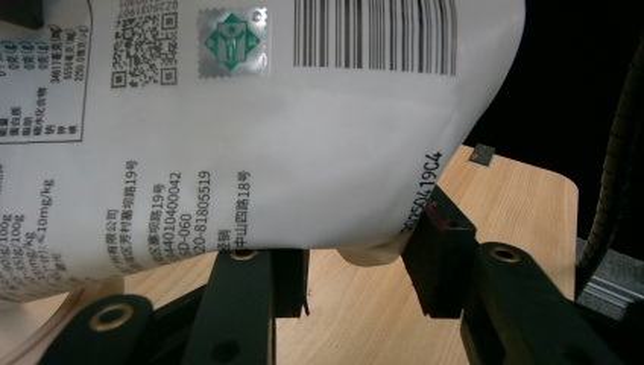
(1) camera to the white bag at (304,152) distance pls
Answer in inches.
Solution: 2.5 inches
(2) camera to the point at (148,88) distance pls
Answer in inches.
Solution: 2.6 inches
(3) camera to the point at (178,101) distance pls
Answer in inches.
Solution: 2.6 inches
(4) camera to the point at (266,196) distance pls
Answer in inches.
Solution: 2.5 inches
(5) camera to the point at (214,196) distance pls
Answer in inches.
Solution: 2.5 inches
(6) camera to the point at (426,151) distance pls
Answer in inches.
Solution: 2.6 inches
